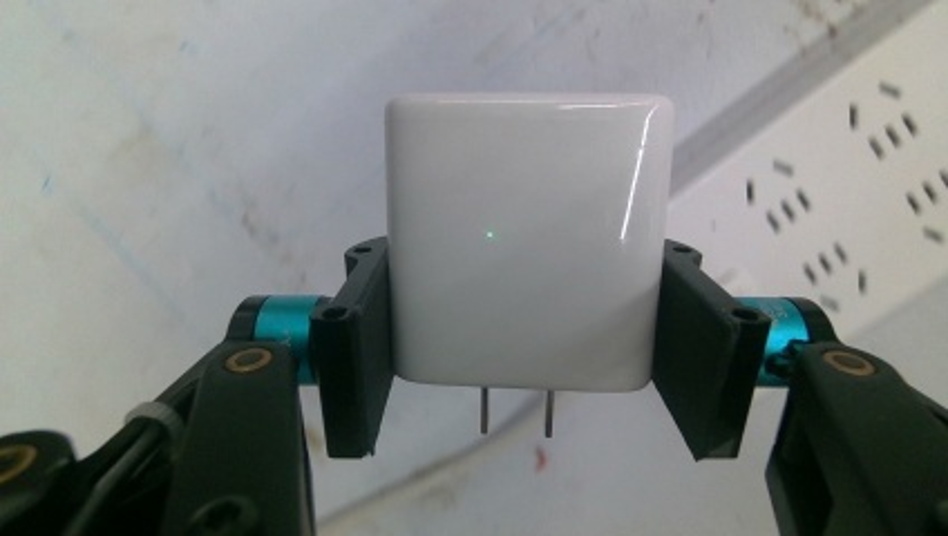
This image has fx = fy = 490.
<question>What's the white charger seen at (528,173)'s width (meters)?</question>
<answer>0.050 m</answer>
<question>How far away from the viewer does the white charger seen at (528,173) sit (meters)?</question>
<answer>0.085 m</answer>
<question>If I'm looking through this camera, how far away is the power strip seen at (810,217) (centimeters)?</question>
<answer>17.6 cm</answer>
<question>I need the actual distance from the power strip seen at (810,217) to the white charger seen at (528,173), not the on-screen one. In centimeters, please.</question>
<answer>14.5 cm</answer>
